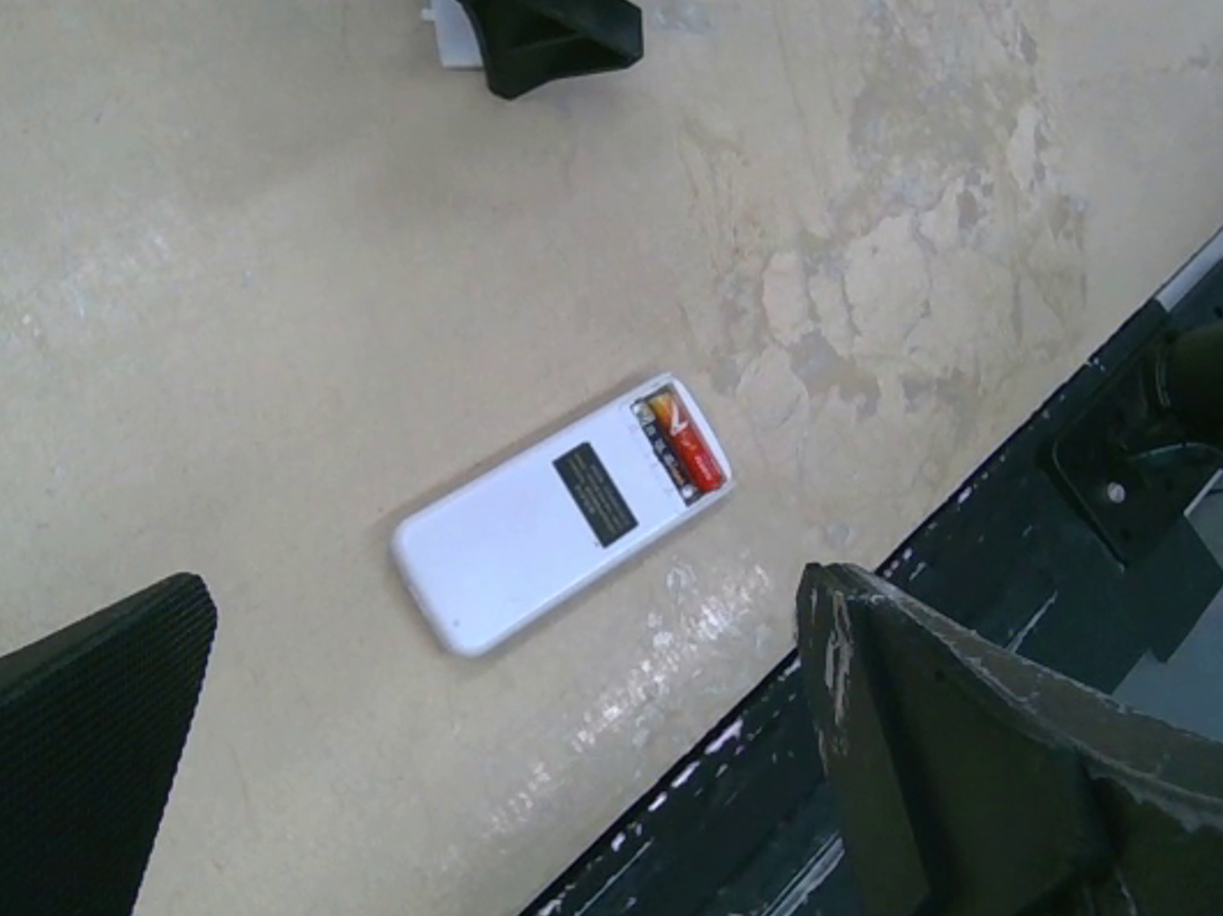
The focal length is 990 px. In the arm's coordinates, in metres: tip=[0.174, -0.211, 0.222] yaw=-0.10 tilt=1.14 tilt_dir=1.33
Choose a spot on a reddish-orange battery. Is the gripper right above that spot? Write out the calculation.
Reddish-orange battery: pixel (679, 428)
Going straight down, the gripper lands at: (351, 649)
Offset right in the image ≈ 0.119 m
Offset up in the image ≈ 0.086 m
Image right, in the arm's axes = (cos(yaw), sin(yaw)) = (cos(-0.10), sin(-0.10)) = (0.995, -0.100)
Image up, in the arm's axes = (-sin(yaw), cos(yaw)) = (0.100, 0.995)
Move = offset right * image right + offset up * image up = 0.119 * (0.995, -0.100) + 0.086 * (0.100, 0.995) = (0.127, 0.074) m
Target = tip + move = (0.174, -0.211) + (0.127, 0.074) = (0.301, -0.137) m
Distance to move = sqrt(0.127^2 + 0.074^2) = 0.147 m
Lined up (within 0.02 m)? 0.147 >= 0.02, so no
